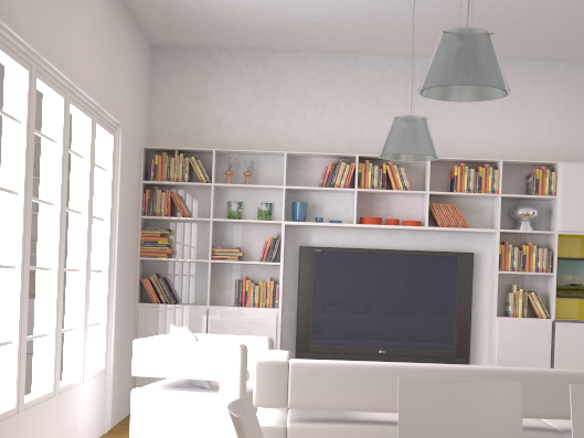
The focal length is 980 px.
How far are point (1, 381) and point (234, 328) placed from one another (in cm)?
400

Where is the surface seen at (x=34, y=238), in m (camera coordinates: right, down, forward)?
(-1.52, 0.12, 5.78)

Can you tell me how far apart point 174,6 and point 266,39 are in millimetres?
1229

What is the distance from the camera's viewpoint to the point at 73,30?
21.0 ft

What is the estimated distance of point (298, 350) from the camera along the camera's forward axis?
9.24 meters

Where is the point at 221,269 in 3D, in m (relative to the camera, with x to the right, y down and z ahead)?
(-0.68, 0.49, 9.38)

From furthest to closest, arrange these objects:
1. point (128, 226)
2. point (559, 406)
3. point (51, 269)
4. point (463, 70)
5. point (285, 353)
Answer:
point (128, 226), point (51, 269), point (285, 353), point (559, 406), point (463, 70)

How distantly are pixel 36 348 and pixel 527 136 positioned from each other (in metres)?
5.50

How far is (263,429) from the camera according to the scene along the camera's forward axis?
17.1 ft

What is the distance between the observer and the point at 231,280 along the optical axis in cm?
938

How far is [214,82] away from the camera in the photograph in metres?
9.59

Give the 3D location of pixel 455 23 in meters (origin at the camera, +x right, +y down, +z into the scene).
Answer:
(1.38, -1.64, 8.36)

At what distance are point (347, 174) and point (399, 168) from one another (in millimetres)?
491

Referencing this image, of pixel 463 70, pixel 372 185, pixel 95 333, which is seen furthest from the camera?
pixel 372 185

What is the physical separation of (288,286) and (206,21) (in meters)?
2.57

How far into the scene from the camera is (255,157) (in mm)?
9452

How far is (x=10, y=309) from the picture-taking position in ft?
17.5

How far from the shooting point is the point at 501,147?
31.2 feet

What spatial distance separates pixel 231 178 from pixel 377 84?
5.51ft

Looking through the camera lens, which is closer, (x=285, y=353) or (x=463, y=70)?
(x=463, y=70)

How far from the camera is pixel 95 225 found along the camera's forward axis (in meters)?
7.45

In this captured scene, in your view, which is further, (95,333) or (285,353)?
(95,333)

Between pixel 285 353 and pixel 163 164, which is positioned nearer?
pixel 285 353
